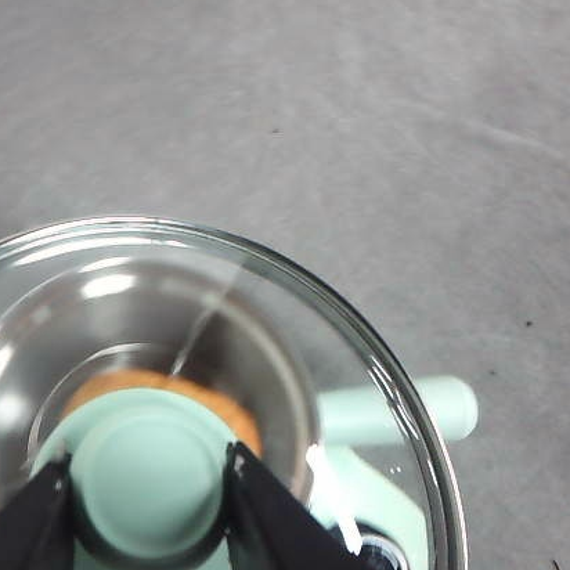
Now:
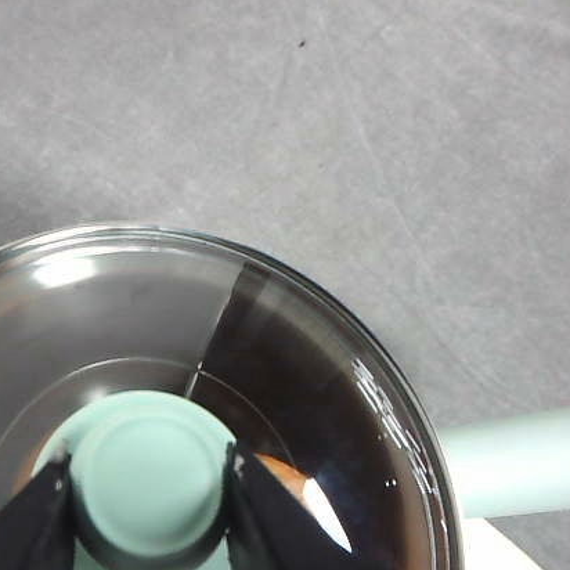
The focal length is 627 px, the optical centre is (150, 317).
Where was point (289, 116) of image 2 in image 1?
[262, 184]
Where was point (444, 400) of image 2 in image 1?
hidden
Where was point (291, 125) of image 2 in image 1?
[263, 191]
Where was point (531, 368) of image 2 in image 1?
[434, 374]
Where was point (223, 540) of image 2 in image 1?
moved
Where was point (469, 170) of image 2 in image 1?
[396, 228]
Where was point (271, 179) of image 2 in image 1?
[247, 230]
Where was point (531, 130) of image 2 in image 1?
[446, 200]
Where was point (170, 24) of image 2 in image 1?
[176, 113]
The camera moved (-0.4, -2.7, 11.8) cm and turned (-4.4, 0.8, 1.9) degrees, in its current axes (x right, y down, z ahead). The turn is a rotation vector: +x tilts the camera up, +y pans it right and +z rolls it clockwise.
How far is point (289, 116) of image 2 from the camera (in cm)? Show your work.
In image 1: (262, 184)
Lens distortion: small
With the camera's turn undone = (262, 184) rotated by (4.4, -0.8, -1.9) degrees = (250, 130)
Parallax in x = 250 - 289 = -39 px
Pixels from centre = 250 - 150 = 100 px
Depth = (focal length · move right - pixels from centre · move ahead) / parallax = (627 · (-0.4) - 100 · 11.8) / (-39) = (-250.8 - 1180) / (-39) = -1430.8 / (-39) = 36.7 cm
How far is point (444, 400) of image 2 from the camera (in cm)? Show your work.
In image 1: hidden, so can't triangulate
Depth ≈ 31.6 cm
